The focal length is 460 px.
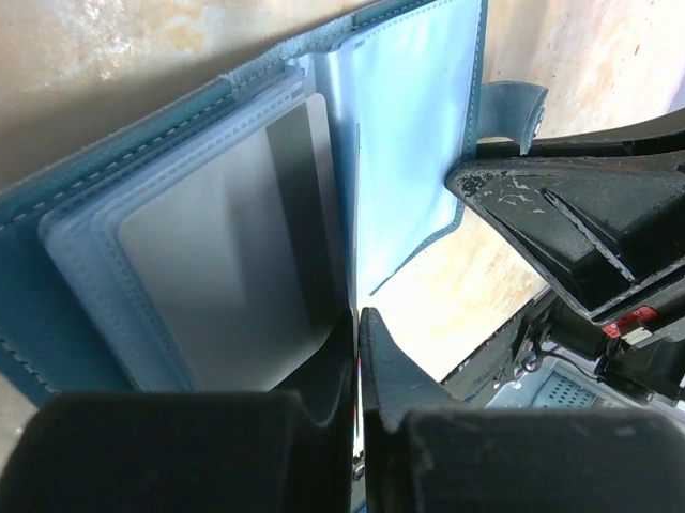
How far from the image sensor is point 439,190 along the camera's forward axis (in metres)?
0.18

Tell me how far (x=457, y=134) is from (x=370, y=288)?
65mm

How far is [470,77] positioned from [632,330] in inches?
4.45

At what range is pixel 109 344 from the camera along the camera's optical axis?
0.08 meters

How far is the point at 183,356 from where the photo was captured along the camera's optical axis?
3.72 inches

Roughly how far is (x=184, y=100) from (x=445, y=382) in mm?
302

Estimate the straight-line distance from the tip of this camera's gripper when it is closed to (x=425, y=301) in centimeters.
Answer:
9.8

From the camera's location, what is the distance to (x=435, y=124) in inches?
5.99

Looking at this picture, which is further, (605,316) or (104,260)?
(605,316)

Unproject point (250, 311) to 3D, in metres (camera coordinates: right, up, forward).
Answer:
(-0.021, -0.013, 0.109)

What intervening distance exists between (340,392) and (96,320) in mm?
42

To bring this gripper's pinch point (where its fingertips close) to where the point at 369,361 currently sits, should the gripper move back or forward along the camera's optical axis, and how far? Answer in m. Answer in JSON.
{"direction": "back", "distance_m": 0.052}

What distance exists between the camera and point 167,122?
0.266 feet

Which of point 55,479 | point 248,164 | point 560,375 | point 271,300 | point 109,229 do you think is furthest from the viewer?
point 560,375

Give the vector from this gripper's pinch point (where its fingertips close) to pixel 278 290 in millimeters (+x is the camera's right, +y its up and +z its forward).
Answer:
(-22, 11, -33)

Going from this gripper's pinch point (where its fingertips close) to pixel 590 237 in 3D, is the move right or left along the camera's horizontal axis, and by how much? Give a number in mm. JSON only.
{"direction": "right", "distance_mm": 87}

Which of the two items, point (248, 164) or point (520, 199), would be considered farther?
point (520, 199)

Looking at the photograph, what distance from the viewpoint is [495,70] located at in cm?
18.5

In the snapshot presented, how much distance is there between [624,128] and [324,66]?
0.430ft

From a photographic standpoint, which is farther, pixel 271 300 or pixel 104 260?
pixel 271 300

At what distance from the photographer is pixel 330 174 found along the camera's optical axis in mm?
120

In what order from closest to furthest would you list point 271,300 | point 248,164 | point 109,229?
point 109,229, point 248,164, point 271,300

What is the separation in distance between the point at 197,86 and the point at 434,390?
75 millimetres

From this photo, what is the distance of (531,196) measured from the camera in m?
0.17

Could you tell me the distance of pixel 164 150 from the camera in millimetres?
78

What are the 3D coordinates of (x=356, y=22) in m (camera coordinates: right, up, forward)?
(0.004, 0.059, 0.115)

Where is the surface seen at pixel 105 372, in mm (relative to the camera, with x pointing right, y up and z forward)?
(-42, -20, 82)
